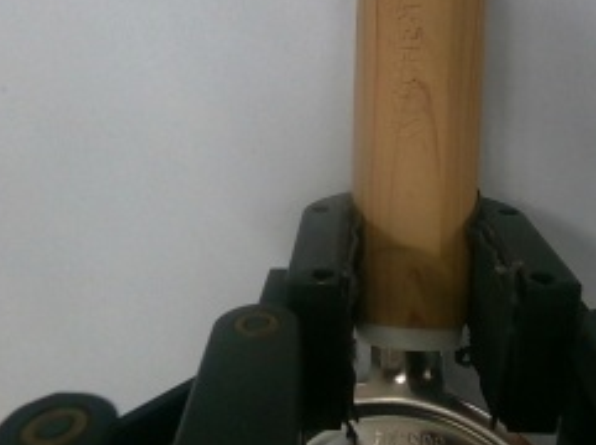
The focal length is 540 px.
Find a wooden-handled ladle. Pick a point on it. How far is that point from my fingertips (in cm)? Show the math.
Where the fingertips would meet: pixel (397, 248), depth ~ 11.2 cm
Wooden-handled ladle: pixel (416, 107), depth ~ 8.7 cm
Ahead = object depth - fingertip depth = 8.7 - 11.2 = -2.5 cm
Right of the fingertips ~ 0.1 cm
Down from the fingertips ~ -2.4 cm
Straight-line distance = sqrt(ahead**2 + right**2 + down**2) = sqrt((-2.5)**2 + 0.1**2 + (-2.4)**2) = 3.5 cm
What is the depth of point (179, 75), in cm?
11.7
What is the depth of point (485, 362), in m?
0.08
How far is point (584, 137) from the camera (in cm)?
10.8
